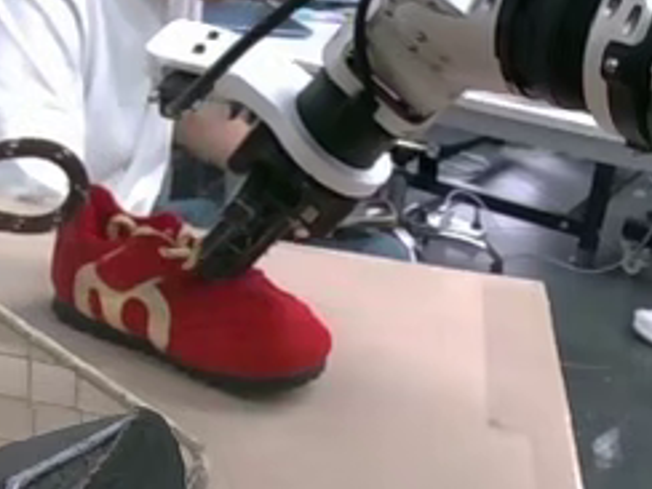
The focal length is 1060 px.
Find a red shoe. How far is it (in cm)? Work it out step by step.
Location: (247, 338)
Edge pixels: (56, 243), (327, 356)
Size in pixels = sqrt((327 - 56)**2 + (356 - 243)**2) = 294 px
Physical size ~ 14.5 cm
Depth = focal length * physical size / size in pixels = 1060 * 14.5 / 294 = 52.3 cm
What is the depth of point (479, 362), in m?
0.562
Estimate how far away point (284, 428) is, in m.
0.476
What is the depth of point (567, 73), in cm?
37.3
